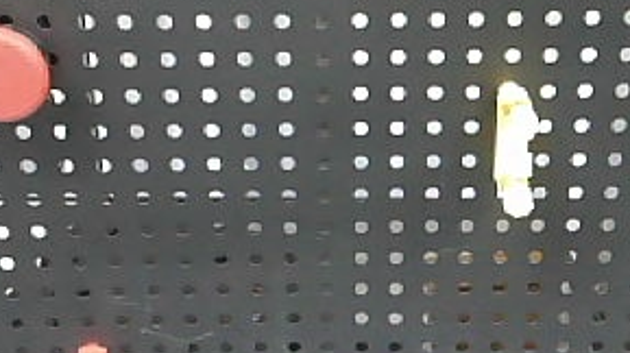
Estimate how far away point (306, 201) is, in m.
0.47
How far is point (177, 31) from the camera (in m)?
0.43
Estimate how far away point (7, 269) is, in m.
0.48
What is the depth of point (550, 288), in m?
0.49
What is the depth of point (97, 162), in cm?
45.7
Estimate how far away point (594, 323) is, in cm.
49.8
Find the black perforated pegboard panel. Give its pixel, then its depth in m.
(168, 181), 0.464 m
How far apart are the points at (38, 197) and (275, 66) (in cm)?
12.0
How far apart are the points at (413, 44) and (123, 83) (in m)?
0.12
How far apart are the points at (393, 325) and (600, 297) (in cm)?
9.6
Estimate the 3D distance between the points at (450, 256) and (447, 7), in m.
0.11
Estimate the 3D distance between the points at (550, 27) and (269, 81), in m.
0.12
